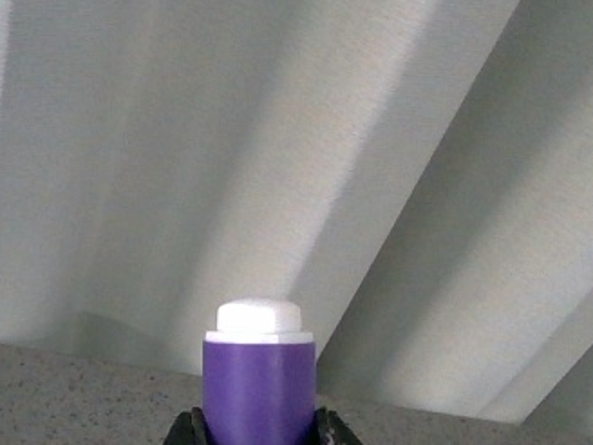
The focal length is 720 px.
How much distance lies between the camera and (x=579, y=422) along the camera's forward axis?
1.753ft

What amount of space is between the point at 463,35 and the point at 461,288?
0.161 meters

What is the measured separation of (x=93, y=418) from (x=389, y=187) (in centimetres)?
18.6

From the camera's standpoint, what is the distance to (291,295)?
1.248ft

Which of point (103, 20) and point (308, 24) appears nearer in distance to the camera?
point (103, 20)

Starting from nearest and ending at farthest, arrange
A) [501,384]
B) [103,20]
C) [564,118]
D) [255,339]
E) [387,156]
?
[255,339], [103,20], [387,156], [564,118], [501,384]

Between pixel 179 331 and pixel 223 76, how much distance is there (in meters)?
0.157

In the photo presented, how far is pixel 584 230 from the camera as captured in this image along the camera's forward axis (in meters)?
0.382

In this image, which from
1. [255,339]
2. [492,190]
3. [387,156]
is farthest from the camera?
[492,190]

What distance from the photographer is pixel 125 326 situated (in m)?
0.423

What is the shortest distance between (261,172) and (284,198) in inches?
0.72

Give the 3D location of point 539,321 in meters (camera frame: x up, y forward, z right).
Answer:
(-0.055, 0.416, 0.132)

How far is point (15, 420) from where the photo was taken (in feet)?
1.071

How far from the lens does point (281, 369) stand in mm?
89

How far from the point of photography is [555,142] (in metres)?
0.380

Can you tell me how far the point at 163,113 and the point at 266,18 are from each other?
0.065 m

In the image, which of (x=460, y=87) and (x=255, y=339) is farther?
(x=460, y=87)

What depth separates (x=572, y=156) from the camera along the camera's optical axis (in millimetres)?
377

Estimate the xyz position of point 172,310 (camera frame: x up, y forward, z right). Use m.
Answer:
(-0.052, 0.425, -0.074)

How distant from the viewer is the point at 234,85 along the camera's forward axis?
35.5 centimetres

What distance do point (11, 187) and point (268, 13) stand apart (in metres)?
0.139

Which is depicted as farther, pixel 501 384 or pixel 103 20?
pixel 501 384

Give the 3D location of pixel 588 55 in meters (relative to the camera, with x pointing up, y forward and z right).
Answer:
(0.076, 0.362, 0.132)
